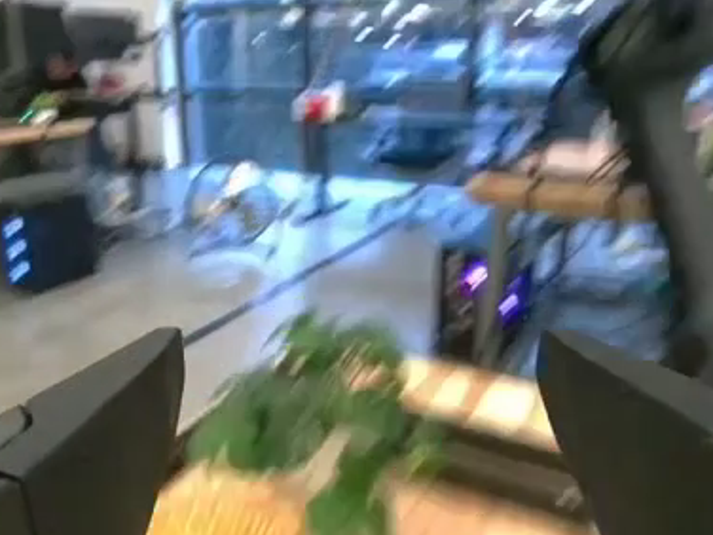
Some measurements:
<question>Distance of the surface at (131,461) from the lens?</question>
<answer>0.08 meters</answer>
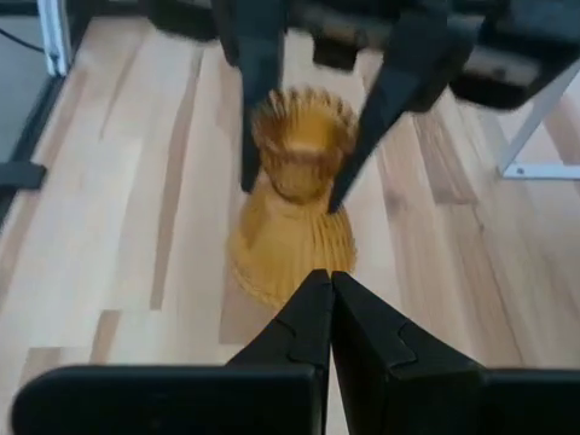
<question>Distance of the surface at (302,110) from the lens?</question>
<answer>0.13 meters</answer>
